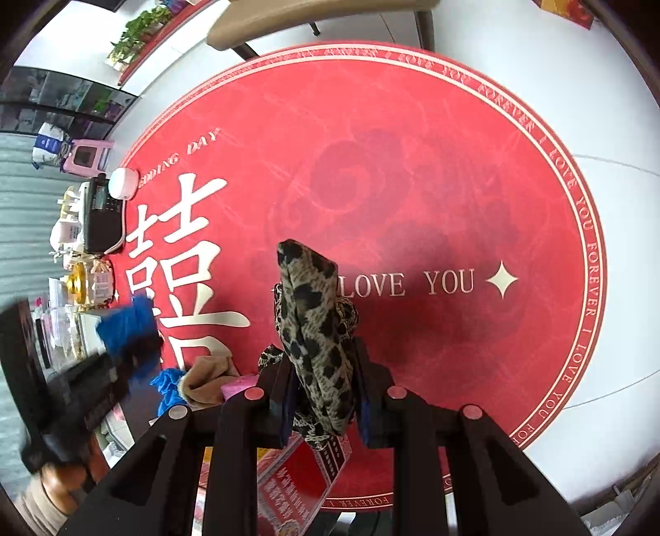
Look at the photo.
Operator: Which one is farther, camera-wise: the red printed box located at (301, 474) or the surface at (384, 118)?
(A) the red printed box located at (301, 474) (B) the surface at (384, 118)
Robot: B
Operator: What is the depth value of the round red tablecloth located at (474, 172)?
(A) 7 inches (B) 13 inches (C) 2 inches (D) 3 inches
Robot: A
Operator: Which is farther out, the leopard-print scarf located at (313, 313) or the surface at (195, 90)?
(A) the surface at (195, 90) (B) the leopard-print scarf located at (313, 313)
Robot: A
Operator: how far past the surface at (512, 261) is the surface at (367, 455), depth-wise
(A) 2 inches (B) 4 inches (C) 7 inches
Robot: A
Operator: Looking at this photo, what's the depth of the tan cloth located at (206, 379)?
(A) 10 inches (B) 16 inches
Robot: A
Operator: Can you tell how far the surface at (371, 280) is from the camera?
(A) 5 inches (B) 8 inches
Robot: B
